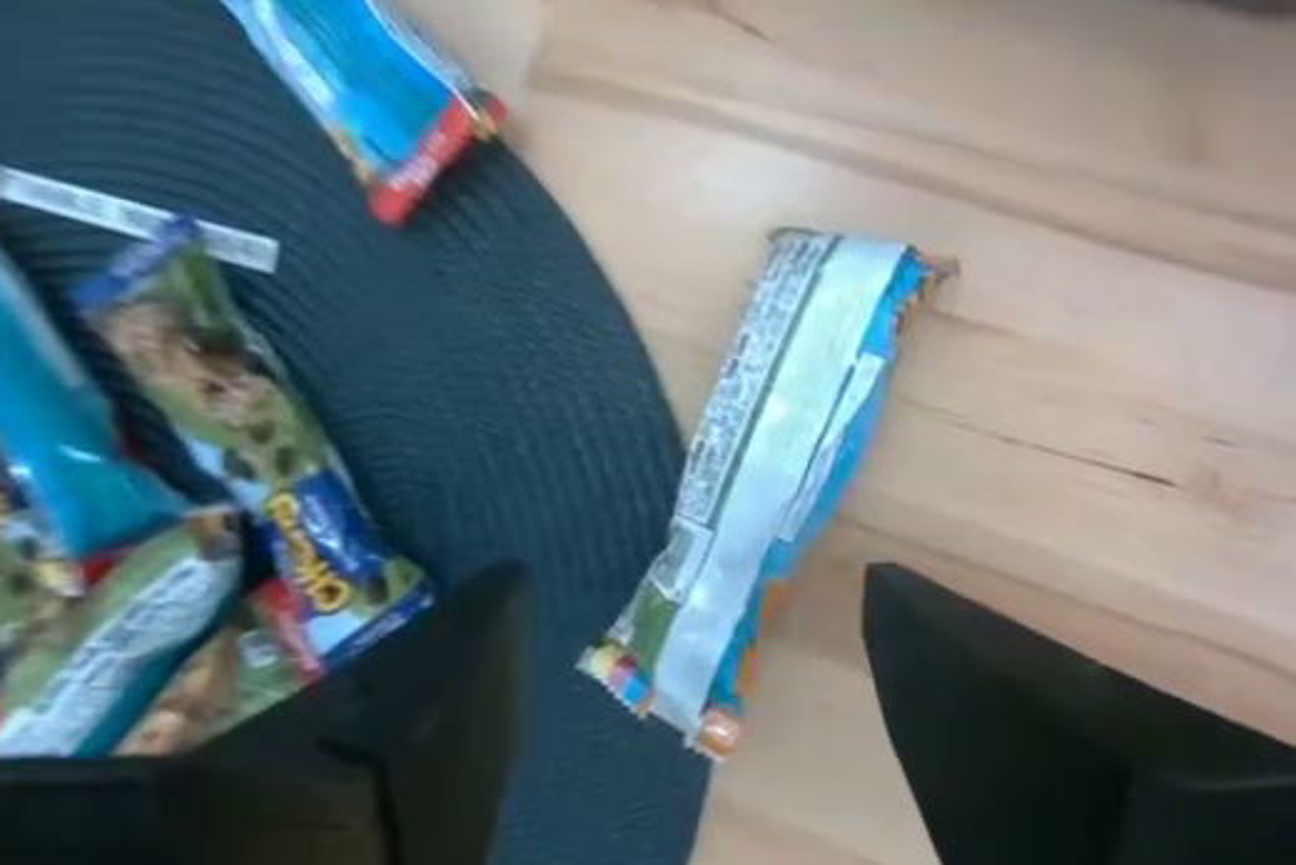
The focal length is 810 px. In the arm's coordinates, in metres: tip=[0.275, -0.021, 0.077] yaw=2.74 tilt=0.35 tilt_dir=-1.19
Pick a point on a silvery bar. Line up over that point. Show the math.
Silvery bar: pixel (781, 474)
Where the gripper would land: (746, 511)
Offset right in the picture ≈ 0.007 m
Offset up in the picture ≈ 0.007 m
Picture right, in the arm's axes = (cos(yaw), sin(yaw)) = (cos(2.74), sin(2.74)) = (-0.920, 0.391)
Picture up, in the arm's axes = (-sin(yaw), cos(yaw)) = (-0.391, -0.920)
Move = offset right * picture right + offset up * picture up = 0.007 * (-0.920, 0.391) + 0.007 * (-0.391, -0.920) = (-0.009, -0.004) m
New position = tip + move = (0.275, -0.021) + (-0.009, -0.004) = (0.266, -0.025) m
Length of the move = sqrt((-0.009)^2 + (-0.004)^2) = 0.010 m
Lined up before the move (within 0.02 m)? 0.010 < 0.02, so yes
